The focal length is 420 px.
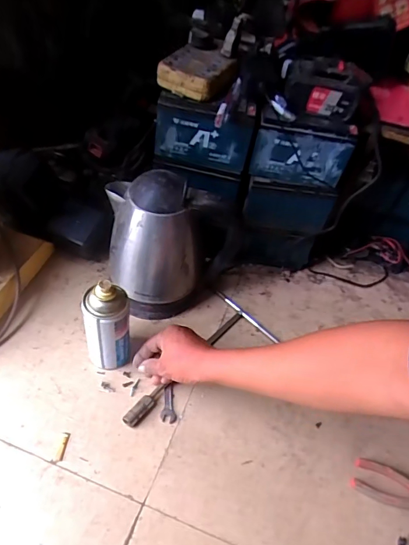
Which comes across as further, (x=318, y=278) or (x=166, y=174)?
(x=318, y=278)

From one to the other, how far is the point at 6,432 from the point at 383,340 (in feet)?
1.687

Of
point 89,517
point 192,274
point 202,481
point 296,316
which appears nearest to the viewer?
point 89,517

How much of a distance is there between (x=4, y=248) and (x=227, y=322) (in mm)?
406

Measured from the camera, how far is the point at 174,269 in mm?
668

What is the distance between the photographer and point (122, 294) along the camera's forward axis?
1.881 feet

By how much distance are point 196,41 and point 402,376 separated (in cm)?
60.2

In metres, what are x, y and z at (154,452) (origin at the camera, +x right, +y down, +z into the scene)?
(-0.073, 0.261, 0.585)

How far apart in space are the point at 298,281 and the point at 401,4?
57.2 cm

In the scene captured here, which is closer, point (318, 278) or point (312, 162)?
point (312, 162)

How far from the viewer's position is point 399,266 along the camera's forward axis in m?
0.928

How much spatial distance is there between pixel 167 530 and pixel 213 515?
0.064m

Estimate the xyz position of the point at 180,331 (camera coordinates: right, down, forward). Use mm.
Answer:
(-35, 87, 603)

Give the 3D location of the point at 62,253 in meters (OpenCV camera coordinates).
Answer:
(-0.272, -0.035, 0.793)

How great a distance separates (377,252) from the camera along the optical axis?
3.040 feet

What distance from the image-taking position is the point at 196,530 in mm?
527

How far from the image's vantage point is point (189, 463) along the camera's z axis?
0.580 m

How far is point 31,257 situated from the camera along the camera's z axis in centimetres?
72.6

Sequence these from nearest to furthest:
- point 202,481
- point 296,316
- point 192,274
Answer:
point 202,481 < point 192,274 < point 296,316

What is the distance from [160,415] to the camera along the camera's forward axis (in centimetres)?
61.9

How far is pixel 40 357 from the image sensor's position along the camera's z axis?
657 millimetres

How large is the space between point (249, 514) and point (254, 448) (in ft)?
0.305

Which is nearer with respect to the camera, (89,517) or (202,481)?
(89,517)
